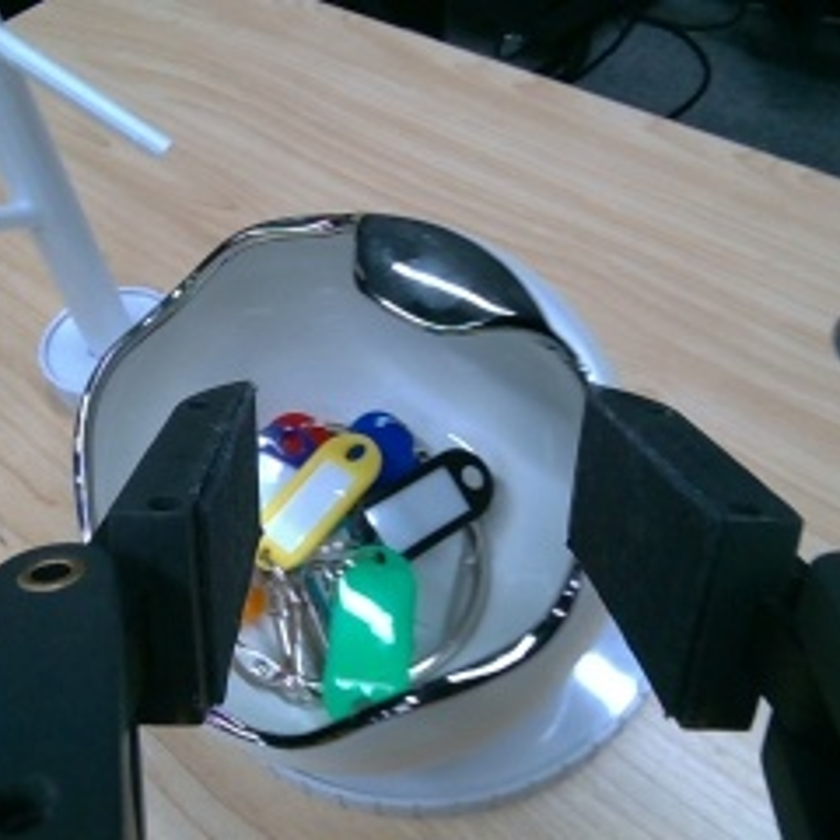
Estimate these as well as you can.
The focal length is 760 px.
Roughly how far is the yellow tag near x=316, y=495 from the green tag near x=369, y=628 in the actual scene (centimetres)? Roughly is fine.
roughly 4 cm
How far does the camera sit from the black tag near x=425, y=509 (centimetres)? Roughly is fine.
About 21 cm.
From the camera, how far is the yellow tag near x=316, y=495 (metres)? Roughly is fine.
Looks like 0.21 m.
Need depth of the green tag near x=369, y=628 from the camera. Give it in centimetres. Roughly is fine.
19 cm.
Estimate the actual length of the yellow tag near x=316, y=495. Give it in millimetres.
I make the yellow tag near x=316, y=495 about 45 mm.
